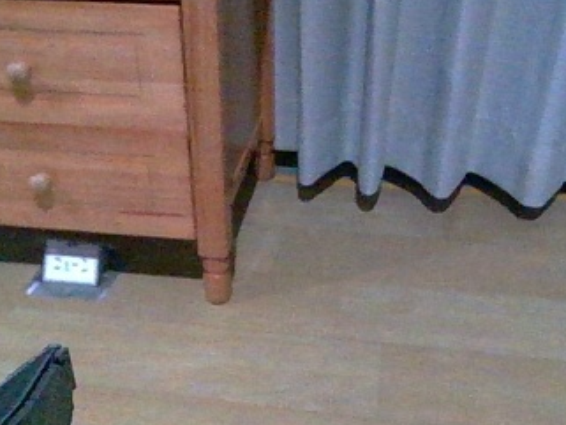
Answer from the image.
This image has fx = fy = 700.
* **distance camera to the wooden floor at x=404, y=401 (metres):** 0.812
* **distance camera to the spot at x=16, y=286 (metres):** 1.007
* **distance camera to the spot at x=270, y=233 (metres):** 1.110
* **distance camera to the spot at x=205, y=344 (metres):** 0.899
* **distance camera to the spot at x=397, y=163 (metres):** 1.109
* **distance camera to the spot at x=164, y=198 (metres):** 0.836
